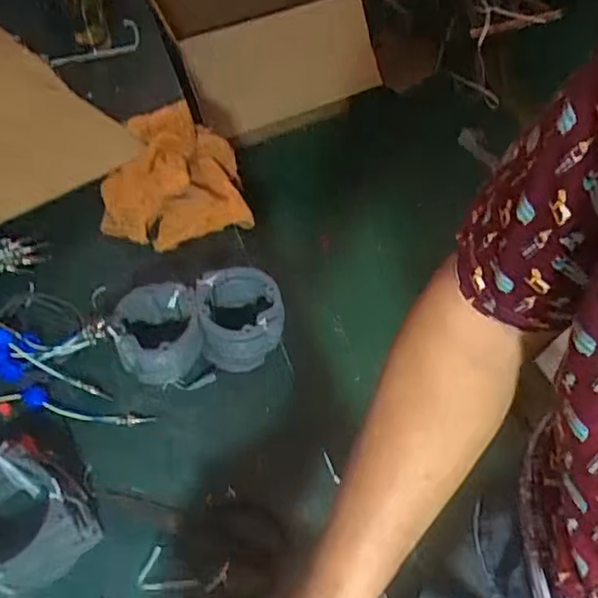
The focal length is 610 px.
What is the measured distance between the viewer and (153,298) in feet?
2.524

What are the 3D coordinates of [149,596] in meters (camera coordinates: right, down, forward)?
(-0.152, 0.303, 0.625)

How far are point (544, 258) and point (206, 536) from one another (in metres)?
0.499

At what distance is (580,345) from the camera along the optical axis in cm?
27.0

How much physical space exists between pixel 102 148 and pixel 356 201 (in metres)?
1.251

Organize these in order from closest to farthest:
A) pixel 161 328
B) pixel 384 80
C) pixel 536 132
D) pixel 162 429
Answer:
pixel 536 132 → pixel 162 429 → pixel 161 328 → pixel 384 80

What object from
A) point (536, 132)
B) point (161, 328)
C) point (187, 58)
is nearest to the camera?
point (536, 132)

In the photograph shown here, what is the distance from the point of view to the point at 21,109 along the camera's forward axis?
3.202 feet

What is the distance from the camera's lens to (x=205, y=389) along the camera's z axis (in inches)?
29.56

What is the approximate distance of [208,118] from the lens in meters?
1.783

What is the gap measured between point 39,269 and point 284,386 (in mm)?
371

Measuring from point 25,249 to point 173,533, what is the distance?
1.437 feet

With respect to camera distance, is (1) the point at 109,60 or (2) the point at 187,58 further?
(2) the point at 187,58

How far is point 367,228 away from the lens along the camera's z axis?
2.239 metres

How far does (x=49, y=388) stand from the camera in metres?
0.739

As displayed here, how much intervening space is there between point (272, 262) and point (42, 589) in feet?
5.323

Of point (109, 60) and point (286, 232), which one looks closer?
point (109, 60)

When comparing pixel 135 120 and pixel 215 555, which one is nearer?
pixel 215 555

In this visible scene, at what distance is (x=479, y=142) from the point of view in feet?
7.659

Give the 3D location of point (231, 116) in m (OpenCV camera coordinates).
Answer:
(-0.200, -0.543, 1.825)

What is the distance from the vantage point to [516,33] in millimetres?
2093

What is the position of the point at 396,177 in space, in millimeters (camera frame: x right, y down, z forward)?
(347, -433, 2188)

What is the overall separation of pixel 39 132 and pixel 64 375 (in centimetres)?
47.5
